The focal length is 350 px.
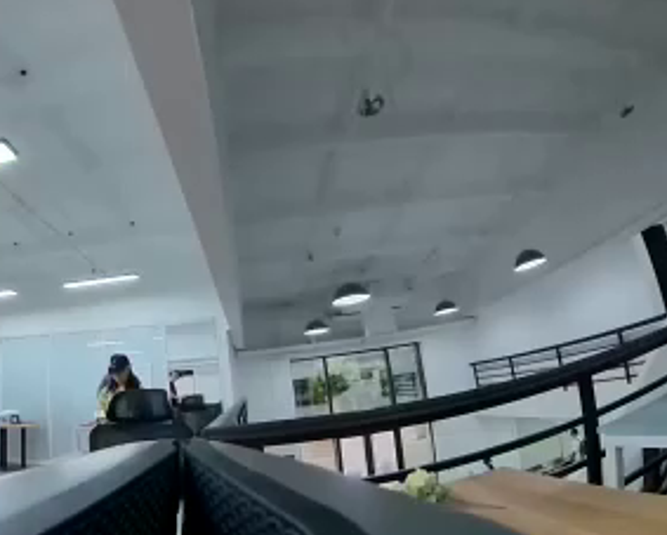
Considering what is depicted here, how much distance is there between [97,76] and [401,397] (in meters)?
6.60

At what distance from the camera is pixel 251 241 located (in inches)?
225.25

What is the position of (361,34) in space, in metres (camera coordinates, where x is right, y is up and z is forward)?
(0.360, 1.955, 2.880)

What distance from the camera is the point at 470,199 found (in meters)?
6.16

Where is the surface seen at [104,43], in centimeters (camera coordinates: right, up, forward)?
(-160.4, 180.5, 209.9)

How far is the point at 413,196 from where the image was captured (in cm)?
572.2

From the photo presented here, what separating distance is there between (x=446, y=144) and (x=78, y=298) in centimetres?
622.3

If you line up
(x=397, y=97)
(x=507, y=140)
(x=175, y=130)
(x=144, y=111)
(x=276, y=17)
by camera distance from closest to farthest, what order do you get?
1. (x=175, y=130)
2. (x=276, y=17)
3. (x=144, y=111)
4. (x=397, y=97)
5. (x=507, y=140)

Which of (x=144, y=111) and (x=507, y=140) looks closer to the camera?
(x=144, y=111)

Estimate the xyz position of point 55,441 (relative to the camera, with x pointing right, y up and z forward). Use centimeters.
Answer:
(-424.1, -295.1, 416.0)

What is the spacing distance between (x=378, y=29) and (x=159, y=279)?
5.04m

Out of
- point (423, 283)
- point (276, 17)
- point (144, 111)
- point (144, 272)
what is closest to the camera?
point (276, 17)

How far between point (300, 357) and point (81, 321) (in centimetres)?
395.0

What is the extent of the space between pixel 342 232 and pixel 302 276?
133.5cm

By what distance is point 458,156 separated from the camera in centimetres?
499.3

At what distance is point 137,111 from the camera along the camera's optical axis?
2.85 meters

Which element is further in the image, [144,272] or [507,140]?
[144,272]

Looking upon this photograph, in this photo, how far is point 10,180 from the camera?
290.5 centimetres

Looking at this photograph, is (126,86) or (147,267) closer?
(126,86)

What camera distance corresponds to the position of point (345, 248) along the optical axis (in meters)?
6.81

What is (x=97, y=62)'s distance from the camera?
2210 mm

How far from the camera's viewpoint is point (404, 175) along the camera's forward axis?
5.13 m

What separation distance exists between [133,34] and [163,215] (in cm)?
421.3
